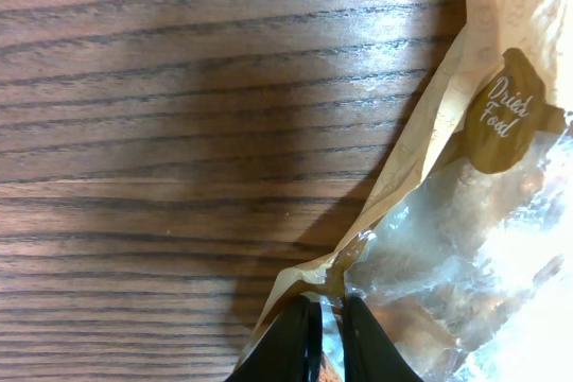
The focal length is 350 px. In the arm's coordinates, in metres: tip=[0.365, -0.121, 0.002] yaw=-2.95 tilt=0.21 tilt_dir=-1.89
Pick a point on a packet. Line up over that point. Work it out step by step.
Packet: pixel (514, 206)
Spot straight below the gripper: (324, 313)
Gap right in the picture ≈ 0.051 m
Gap up in the picture ≈ 0.030 m
Picture right, in the arm's axes = (cos(yaw), sin(yaw)) = (cos(-2.95), sin(-2.95)) = (-0.982, -0.190)
Picture up, in the arm's axes = (-sin(yaw), cos(yaw)) = (0.190, -0.982)
Move = gap right · picture right + gap up · picture up = 0.051 · (-0.982, -0.190) + 0.030 · (0.190, -0.982) = (-0.044, -0.039) m
New position = tip + move = (0.365, -0.121) + (-0.044, -0.039) = (0.321, -0.160) m
Length of the move = √((-0.044)² + (-0.039)²) = 0.059 m
Already lined up (within 0.02 m)? 0.059 ≥ 0.02, so no
